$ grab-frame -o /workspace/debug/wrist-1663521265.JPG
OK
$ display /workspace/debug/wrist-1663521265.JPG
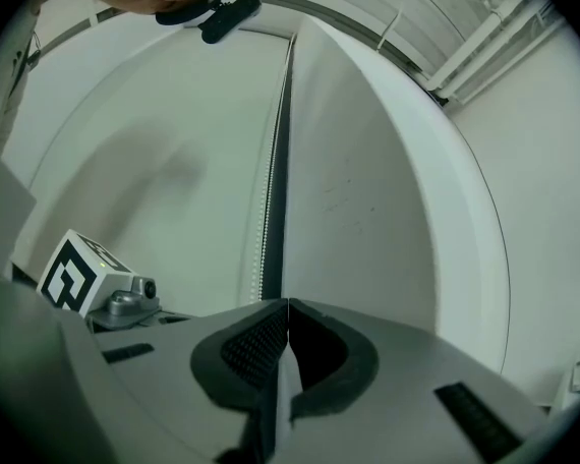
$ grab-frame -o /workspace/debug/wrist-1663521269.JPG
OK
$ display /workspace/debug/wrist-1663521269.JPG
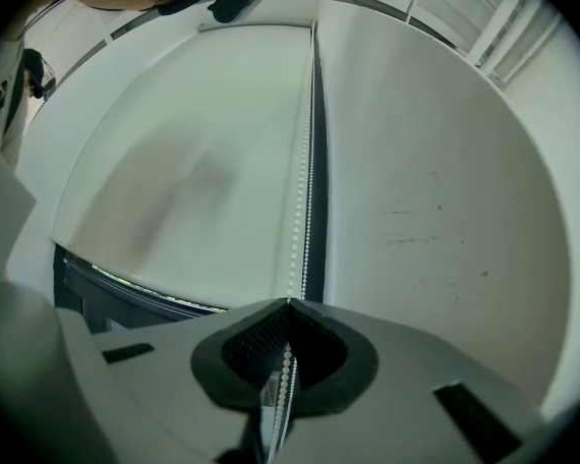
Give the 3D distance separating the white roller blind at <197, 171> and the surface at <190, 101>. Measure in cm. 22.3 centimeters
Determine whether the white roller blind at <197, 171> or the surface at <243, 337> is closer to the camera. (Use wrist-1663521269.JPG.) the surface at <243, 337>
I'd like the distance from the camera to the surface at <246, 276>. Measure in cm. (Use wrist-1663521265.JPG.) 22.4 centimeters
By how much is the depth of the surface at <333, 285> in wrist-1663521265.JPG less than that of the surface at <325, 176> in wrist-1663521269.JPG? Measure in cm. 12.1 centimeters
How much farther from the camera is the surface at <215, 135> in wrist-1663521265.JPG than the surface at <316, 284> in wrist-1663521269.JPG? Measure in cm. 4.4 centimeters
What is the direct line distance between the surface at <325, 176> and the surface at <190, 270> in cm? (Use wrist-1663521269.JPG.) 25.6 centimeters
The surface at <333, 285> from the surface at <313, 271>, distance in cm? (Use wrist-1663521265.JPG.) 2.9 centimeters
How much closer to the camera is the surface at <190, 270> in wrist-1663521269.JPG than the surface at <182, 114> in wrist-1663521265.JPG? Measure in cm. 4.5 centimeters
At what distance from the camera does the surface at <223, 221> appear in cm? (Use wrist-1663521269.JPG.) 21.1 centimeters
